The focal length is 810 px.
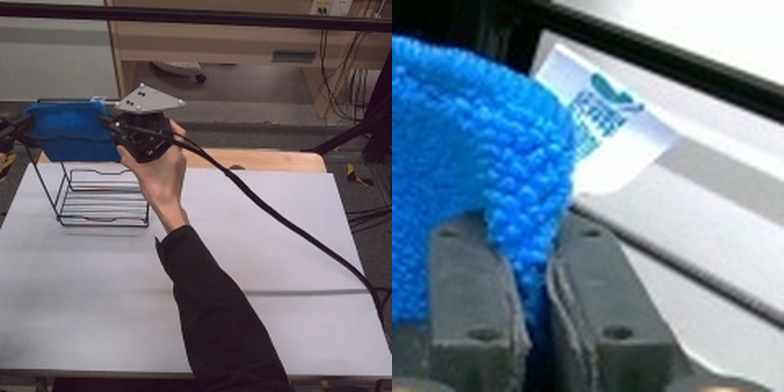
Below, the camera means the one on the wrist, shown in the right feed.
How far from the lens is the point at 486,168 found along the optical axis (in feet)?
0.361

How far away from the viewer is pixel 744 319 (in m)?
1.486

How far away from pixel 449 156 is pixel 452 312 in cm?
4.3

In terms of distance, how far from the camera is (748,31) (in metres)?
1.371

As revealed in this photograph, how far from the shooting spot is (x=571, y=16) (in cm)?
125.2

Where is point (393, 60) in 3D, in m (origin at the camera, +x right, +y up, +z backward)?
(-0.032, 0.022, -0.129)

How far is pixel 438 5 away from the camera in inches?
59.31

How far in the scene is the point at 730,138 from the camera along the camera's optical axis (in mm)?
1437

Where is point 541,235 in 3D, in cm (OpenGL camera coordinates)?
(-0.6, -0.5, -10.1)

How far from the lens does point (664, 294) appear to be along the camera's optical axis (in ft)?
5.224

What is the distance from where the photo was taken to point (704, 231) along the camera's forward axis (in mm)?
1507

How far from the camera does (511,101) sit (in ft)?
0.367

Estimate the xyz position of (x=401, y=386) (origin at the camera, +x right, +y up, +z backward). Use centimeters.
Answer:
(-1.6, -1.7, -6.9)
